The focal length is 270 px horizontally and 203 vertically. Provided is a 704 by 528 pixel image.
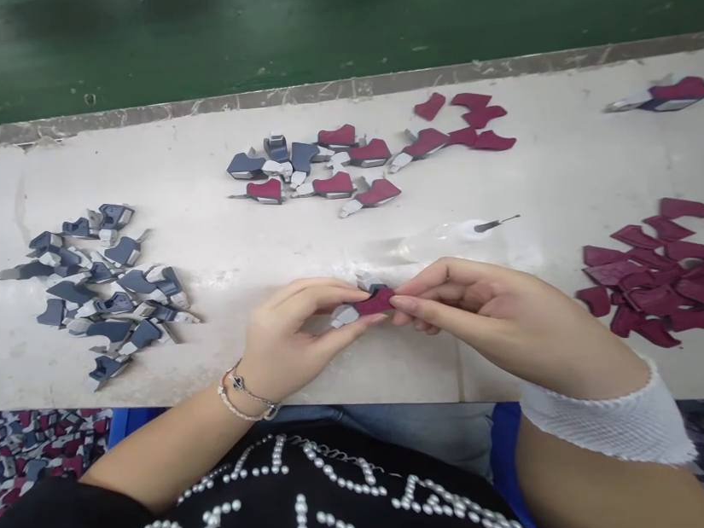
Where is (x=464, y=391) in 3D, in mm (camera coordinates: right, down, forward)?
(95, 155, 286)

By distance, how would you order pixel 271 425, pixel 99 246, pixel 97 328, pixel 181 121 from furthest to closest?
pixel 271 425 > pixel 181 121 > pixel 99 246 > pixel 97 328

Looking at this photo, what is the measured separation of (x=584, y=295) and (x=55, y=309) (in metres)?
0.51

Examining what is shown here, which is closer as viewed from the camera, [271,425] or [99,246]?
[99,246]

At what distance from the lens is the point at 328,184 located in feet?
0.88

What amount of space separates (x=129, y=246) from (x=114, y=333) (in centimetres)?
11.7

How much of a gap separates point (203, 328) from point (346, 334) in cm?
14.5

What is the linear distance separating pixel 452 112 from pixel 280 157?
180mm

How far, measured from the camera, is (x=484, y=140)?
1.054 feet

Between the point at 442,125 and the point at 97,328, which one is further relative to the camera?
the point at 442,125

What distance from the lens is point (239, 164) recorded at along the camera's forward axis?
248mm

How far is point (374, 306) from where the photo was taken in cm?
21.6

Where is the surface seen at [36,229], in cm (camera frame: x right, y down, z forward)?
(-34.6, -5.4, 20.4)

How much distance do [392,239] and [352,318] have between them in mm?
123

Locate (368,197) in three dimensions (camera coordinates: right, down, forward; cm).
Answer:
(1.2, -8.2, 27.5)

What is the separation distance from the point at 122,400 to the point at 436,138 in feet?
1.52

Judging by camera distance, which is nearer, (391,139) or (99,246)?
(99,246)

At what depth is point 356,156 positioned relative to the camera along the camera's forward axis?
27.9 cm

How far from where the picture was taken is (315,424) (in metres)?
0.32

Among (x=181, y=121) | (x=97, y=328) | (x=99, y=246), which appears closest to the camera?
(x=97, y=328)

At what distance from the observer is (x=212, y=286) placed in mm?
243

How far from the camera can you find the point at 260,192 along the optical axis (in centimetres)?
25.5

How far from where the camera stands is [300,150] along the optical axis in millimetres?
265
